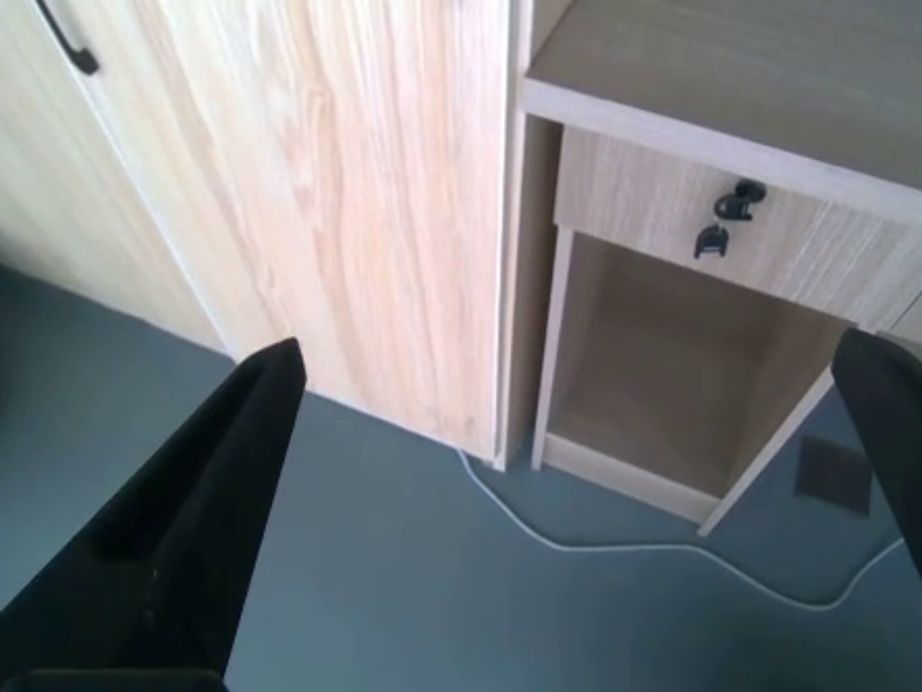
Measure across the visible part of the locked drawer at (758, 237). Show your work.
Actual size ≈ 28.7 cm
Edges: (558, 175), (921, 288)
Size in the image = √((921 - 558)² + (288 - 175)²) = 380 px
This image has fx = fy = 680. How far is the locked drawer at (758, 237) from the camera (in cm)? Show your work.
Distance = focal length · actual size / size in the image = 680 · 28.7 / 380 = 51.4 cm
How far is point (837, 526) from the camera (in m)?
1.078
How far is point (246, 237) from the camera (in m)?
0.750
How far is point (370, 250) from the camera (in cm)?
68.1
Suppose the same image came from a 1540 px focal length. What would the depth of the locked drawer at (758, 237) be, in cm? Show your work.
Distance = focal length · actual size / size in the image = 1540 · 28.7 / 380 = 116.3 cm
